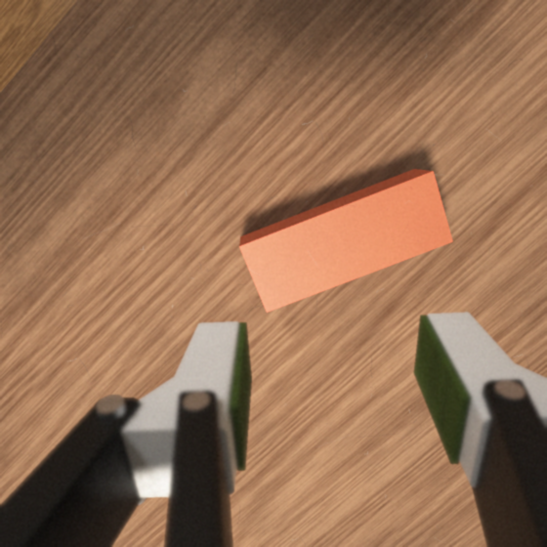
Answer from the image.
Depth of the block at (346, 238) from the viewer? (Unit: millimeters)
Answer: Approx. 270 mm
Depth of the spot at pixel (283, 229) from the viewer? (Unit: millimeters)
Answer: Approx. 267 mm
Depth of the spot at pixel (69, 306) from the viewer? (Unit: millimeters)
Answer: Approx. 305 mm
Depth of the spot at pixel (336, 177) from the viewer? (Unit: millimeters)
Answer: Approx. 291 mm
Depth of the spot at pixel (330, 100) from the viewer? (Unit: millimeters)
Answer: Approx. 278 mm
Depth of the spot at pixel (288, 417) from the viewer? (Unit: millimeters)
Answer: Approx. 335 mm
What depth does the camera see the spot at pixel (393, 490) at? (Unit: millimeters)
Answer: Approx. 357 mm
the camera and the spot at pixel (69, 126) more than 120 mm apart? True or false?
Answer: True
